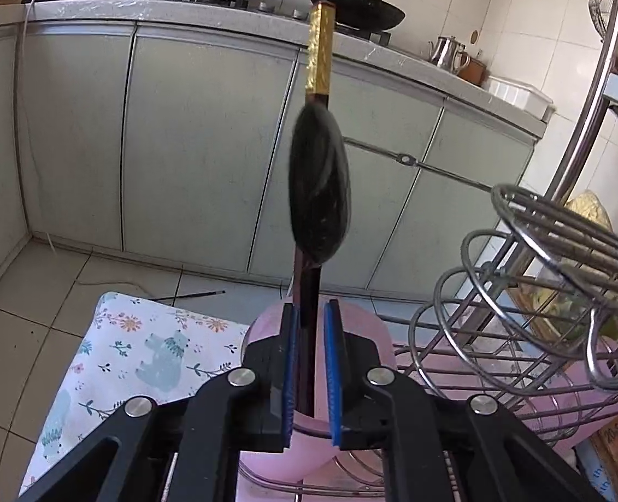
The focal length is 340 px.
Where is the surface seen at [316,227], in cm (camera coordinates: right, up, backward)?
(0.2, 0.7, -10.4)

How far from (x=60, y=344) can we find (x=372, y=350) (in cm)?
87.8

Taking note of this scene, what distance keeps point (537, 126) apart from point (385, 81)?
51.7 centimetres

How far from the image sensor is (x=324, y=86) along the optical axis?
9.8 centimetres

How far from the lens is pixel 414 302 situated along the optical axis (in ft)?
3.843

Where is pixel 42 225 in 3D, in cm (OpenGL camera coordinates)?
(-84.7, 6.3, -82.1)

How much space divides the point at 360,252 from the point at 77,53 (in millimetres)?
962

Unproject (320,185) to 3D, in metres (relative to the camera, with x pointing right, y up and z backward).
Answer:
(0.003, 0.019, -0.098)

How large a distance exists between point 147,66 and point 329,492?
0.818m

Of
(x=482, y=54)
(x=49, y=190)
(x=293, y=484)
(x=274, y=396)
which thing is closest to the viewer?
(x=274, y=396)

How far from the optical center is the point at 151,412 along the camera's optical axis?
0.216 ft

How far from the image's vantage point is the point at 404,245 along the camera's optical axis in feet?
3.296

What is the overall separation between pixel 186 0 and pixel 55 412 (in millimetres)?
1025

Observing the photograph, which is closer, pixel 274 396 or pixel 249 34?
pixel 274 396

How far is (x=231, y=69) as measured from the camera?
655 mm

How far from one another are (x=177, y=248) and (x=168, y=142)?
1.059 ft

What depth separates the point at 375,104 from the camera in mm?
738

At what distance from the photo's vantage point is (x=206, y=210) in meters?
0.861

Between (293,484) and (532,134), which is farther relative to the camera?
(532,134)

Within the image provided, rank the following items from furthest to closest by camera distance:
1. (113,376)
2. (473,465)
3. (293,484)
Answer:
(113,376) → (293,484) → (473,465)

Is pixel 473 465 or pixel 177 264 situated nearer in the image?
pixel 473 465

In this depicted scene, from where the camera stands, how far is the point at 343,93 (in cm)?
71.6

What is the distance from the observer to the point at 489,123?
30.85 inches
